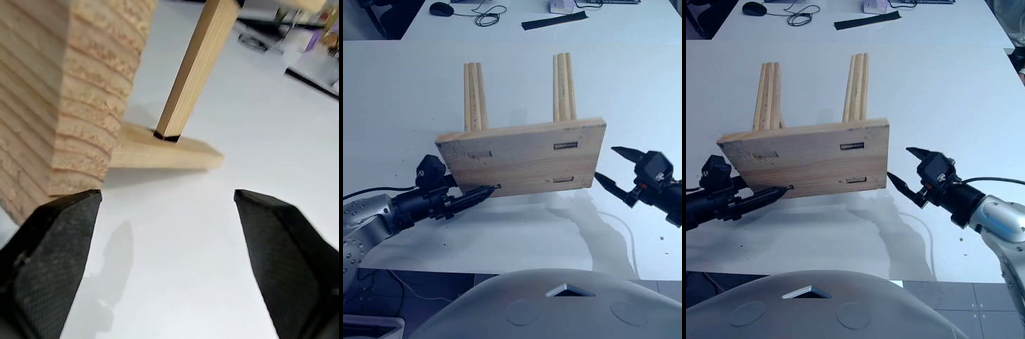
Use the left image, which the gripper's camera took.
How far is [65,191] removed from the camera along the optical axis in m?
0.105

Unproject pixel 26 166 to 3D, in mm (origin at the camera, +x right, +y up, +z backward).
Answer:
(-69, 1, -106)

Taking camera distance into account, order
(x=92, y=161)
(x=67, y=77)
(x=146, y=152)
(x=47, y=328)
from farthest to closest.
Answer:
1. (x=146, y=152)
2. (x=92, y=161)
3. (x=67, y=77)
4. (x=47, y=328)

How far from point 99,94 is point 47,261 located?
0.214 feet

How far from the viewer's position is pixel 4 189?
0.126m

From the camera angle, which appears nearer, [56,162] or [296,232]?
[296,232]

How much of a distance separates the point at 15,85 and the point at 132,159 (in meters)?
0.078

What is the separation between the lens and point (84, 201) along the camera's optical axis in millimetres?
83

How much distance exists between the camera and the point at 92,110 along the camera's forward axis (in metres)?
0.093

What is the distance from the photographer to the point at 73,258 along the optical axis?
0.242ft

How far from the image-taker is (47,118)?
0.090 m

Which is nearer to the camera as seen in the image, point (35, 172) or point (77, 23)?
point (77, 23)

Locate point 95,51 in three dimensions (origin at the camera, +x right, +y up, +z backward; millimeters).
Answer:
(-27, 43, -82)

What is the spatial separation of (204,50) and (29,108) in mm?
127

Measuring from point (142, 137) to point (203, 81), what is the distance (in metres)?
0.070

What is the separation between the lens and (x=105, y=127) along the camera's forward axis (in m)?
0.101

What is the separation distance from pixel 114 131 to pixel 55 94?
28mm

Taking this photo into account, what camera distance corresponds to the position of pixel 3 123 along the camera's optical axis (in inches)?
4.25

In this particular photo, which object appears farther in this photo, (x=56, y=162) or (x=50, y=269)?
(x=56, y=162)

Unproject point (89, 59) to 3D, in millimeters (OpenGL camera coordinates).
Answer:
(-29, 40, -83)

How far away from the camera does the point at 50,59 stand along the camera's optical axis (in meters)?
0.081

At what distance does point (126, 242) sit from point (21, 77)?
0.138m

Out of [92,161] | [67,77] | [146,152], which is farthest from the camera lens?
[146,152]
